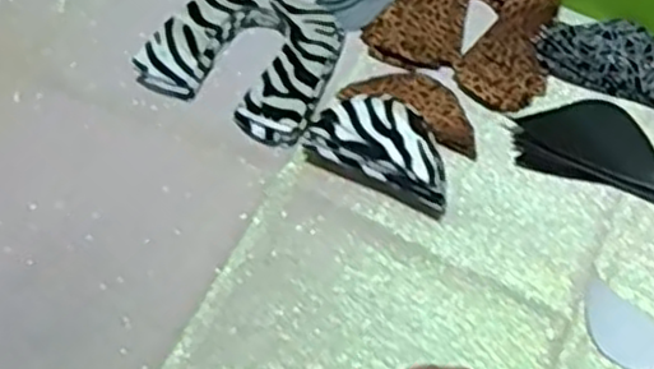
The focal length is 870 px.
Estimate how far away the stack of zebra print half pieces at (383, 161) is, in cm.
70.3
